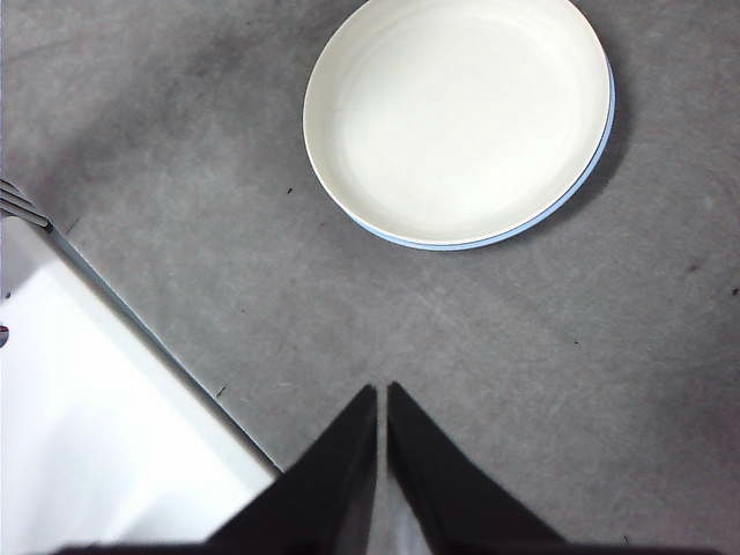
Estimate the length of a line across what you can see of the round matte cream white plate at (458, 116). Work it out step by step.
Actual size ≈ 20.4 cm
Opposite edges: (304, 124), (611, 124)
Size in pixels = 611 − 304 = 307 px
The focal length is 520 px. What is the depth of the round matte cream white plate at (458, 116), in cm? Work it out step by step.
Depth = focal length × actual size ÷ size in pixels = 520 × 20.4 ÷ 307 = 34.6 cm
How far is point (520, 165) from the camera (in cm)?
34.3
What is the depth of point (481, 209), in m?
0.342
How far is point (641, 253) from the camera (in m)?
0.312
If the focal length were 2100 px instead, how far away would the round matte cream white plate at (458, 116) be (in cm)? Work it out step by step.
Depth = focal length × actual size ÷ size in pixels = 2100 × 20.4 ÷ 307 = 139.5 cm
